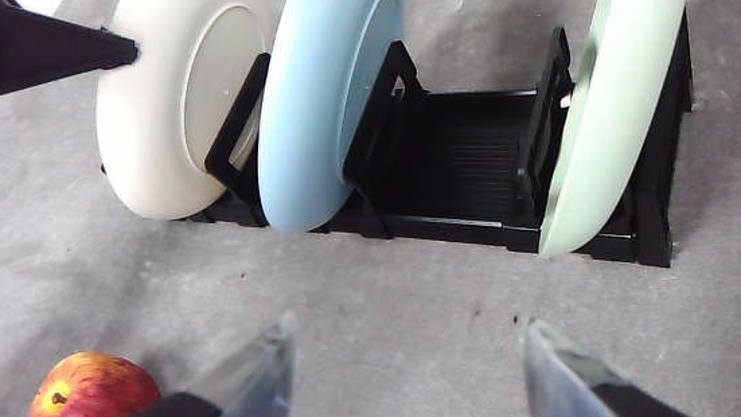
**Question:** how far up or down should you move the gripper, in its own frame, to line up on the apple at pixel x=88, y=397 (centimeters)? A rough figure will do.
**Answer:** down by 17

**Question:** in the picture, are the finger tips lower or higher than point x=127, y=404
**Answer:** higher

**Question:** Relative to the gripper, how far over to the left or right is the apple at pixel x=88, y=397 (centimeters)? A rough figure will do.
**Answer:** left by 20

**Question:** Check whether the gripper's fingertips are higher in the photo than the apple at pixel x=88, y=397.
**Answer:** yes

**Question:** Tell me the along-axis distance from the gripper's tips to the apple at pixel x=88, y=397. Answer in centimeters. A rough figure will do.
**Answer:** 20

